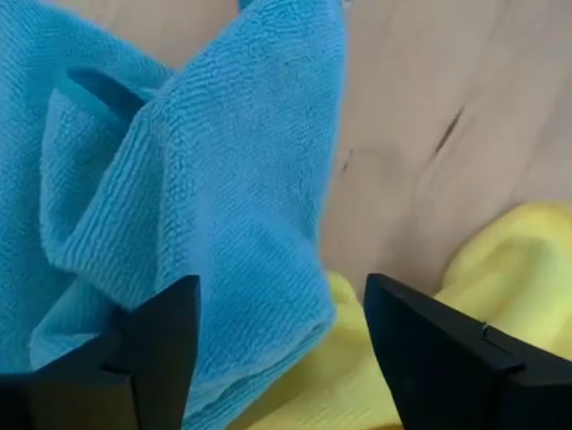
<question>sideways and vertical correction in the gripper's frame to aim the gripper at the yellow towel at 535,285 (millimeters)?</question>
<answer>right: 111, then down: 23</answer>
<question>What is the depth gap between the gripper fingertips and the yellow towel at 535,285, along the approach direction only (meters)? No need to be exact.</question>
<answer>0.05</answer>
